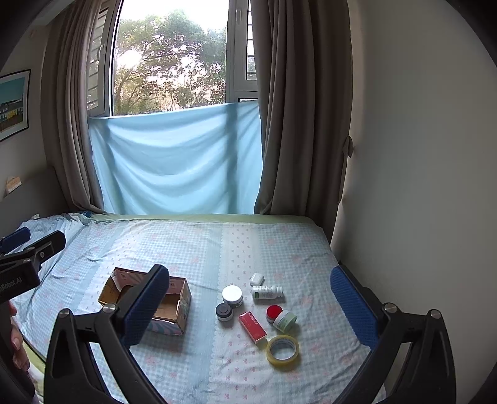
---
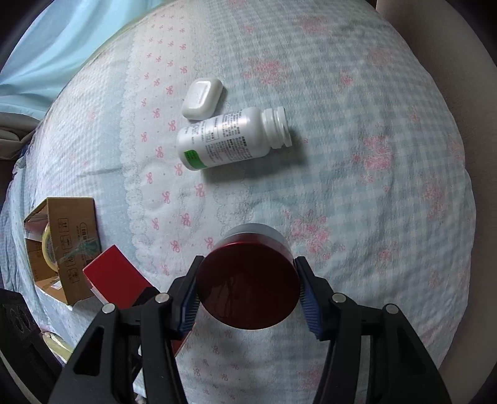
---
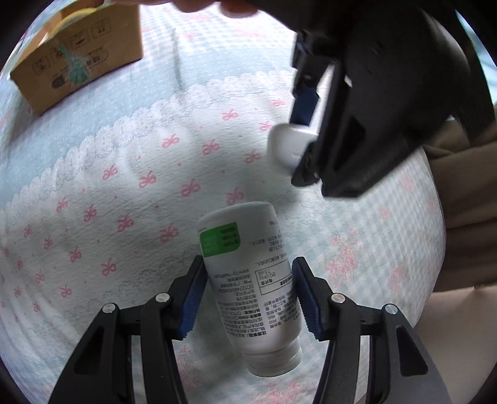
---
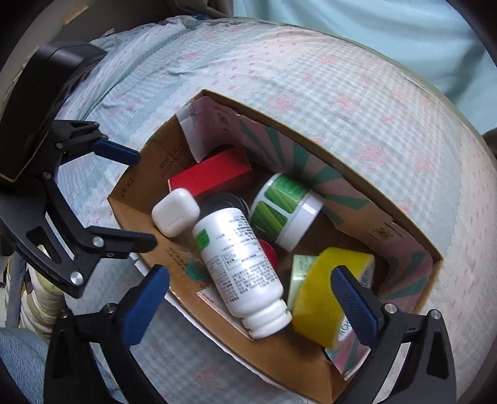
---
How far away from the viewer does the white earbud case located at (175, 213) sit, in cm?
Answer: 20.0 cm.
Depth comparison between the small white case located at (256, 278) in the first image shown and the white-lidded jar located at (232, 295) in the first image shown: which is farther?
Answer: It's the small white case.
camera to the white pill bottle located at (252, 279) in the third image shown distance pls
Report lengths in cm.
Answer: Estimated at 9.6 cm.
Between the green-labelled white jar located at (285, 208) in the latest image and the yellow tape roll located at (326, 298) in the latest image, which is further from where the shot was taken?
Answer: Probably the green-labelled white jar.
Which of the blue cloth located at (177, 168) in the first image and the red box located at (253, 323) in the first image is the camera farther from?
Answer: the blue cloth
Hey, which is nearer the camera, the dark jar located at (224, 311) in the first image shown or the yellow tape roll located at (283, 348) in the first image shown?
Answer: The yellow tape roll, it seems.
